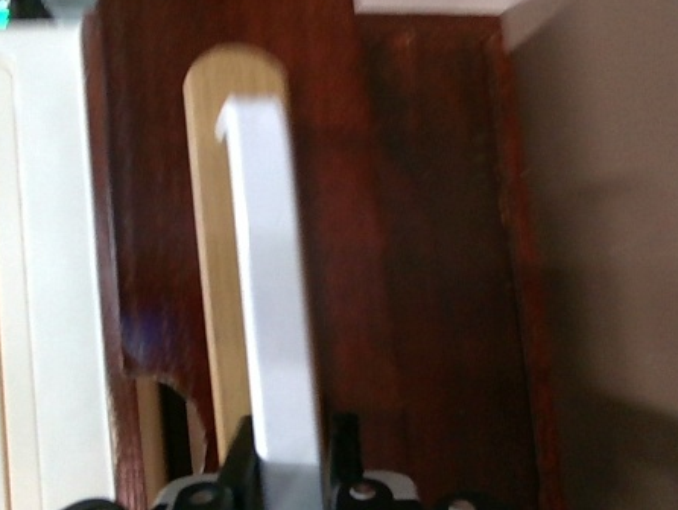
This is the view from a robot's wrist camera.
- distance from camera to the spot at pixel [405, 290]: 11.1 in
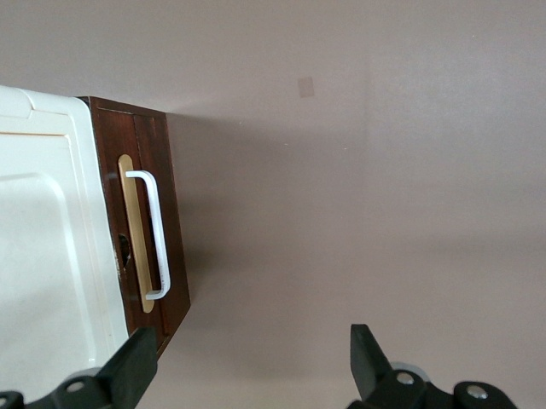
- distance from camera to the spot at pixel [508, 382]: 24.4 in
